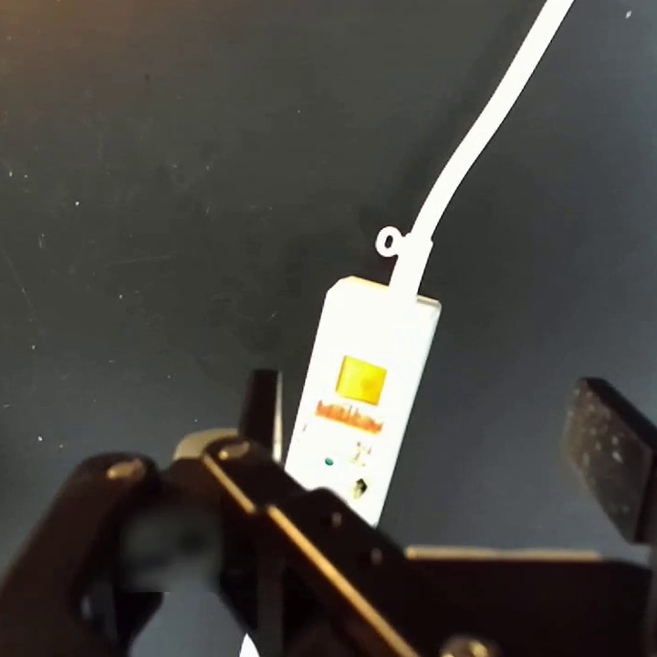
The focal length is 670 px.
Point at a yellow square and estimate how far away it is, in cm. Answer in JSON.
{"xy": [359, 377], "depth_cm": 32.6}
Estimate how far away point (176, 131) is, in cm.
34.8
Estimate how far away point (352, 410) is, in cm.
33.0
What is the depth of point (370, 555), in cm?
8.7
